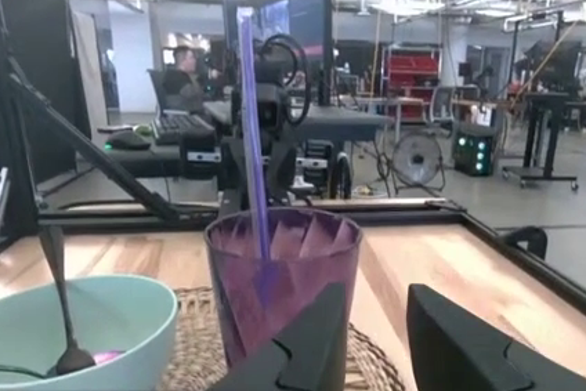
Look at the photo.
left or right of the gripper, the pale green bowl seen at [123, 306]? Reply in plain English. Confirmed: left.
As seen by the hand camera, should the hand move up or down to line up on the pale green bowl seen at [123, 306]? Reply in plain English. Shift down, then it points at the pale green bowl seen at [123, 306].
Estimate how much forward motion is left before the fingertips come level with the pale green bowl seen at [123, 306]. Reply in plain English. Looks like 23.8 centimetres.
